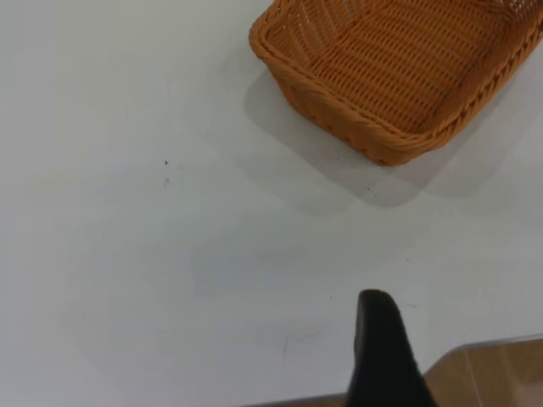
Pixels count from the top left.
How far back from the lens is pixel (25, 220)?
About 47.6 centimeters.

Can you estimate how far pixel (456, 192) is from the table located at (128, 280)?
The distance is about 30.2 centimeters.

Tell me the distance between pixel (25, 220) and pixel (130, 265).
Around 11.0 centimeters.

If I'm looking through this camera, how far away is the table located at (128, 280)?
Around 44.7 centimeters.

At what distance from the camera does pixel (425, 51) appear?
Looks like 52.9 centimeters.

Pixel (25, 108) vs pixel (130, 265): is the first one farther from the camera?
yes

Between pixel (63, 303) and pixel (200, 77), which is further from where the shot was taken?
That's pixel (200, 77).

